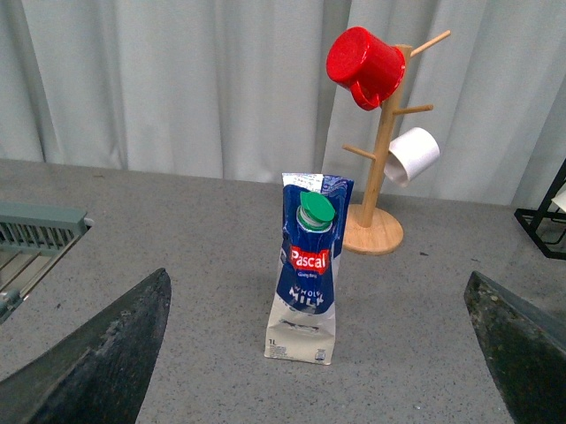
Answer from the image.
Please estimate the fingertips' distance from the red mug. Reply in plain English.
Answer: Measured at the fingertips, my distance to the red mug is 14.2 in.
